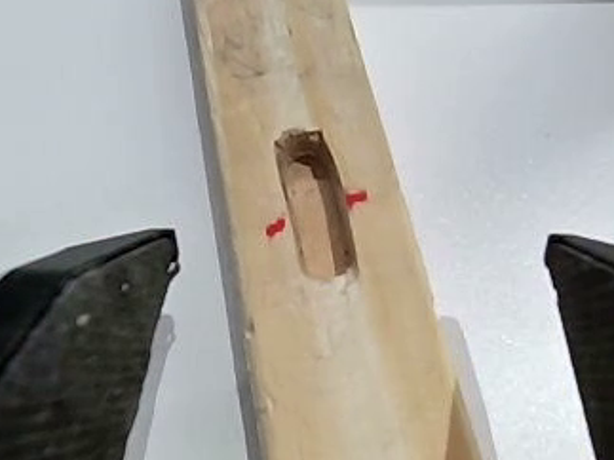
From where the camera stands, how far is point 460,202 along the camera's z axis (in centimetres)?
13.2

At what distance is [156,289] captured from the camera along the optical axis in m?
0.092

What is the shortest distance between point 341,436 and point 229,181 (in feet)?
0.180

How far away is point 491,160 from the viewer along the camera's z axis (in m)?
0.135

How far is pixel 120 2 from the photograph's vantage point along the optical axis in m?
0.167

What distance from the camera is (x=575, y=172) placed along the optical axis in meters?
0.130

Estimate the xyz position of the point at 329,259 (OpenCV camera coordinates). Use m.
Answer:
(0.004, 0.006, 0.112)

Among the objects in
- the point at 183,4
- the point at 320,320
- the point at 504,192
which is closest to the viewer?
the point at 320,320

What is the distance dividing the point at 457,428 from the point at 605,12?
118 mm

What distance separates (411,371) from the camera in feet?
0.327

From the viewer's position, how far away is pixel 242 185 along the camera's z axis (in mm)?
119

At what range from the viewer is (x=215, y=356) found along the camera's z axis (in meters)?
0.126

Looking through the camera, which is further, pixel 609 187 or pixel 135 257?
pixel 609 187

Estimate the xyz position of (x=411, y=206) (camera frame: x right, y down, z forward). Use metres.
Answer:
(0.025, -0.006, 0.134)

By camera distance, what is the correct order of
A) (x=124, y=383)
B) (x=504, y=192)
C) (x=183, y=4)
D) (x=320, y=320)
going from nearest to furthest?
(x=124, y=383)
(x=320, y=320)
(x=504, y=192)
(x=183, y=4)

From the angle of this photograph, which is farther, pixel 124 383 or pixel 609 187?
pixel 609 187

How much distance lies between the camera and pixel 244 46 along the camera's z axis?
0.133 meters

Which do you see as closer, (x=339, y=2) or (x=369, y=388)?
(x=369, y=388)

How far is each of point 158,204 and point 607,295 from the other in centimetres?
10.3

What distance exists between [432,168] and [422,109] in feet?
0.055

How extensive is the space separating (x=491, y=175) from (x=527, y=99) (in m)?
0.023

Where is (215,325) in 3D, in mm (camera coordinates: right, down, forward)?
(-20, 21, 128)

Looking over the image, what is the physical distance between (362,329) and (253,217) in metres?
0.031
